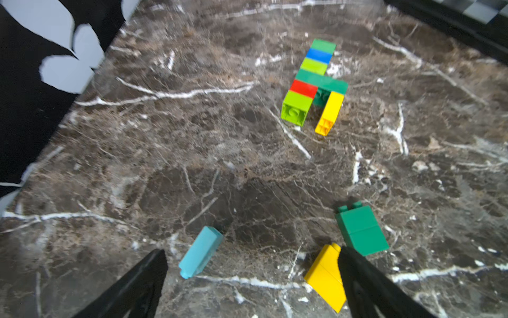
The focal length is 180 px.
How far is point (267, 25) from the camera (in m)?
0.321
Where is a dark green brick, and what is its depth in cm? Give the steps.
Location: (362, 234)
Endpoints: (343, 237), (377, 222)
Size in the image = √((377 - 343)² + (237 - 222)²) = 37 px
True size ≈ 3.6 cm
Distance from the camera = focal length × true size / size in the image = 180 × 3.6 / 37 = 17.5 cm
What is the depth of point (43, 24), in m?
0.283
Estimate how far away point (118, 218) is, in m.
0.209
